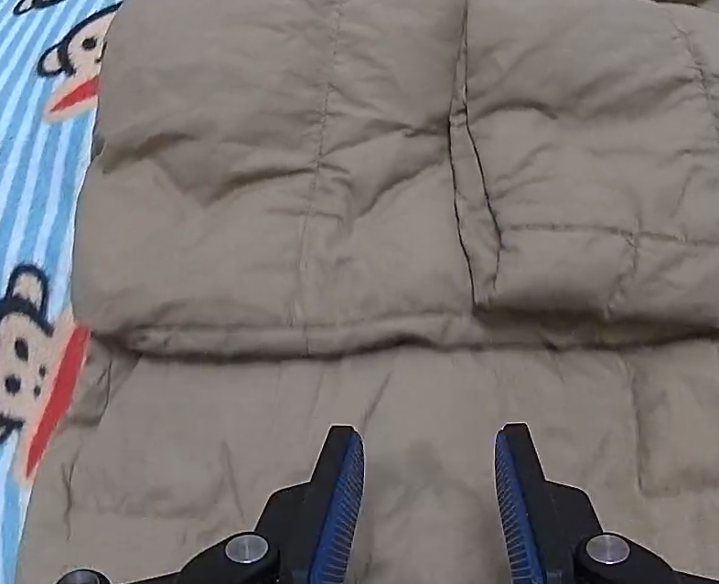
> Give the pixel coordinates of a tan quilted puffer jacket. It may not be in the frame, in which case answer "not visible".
(589, 184)
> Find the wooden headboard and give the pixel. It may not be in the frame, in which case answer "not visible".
not visible
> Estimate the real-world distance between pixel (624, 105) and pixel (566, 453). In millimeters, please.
125 millimetres
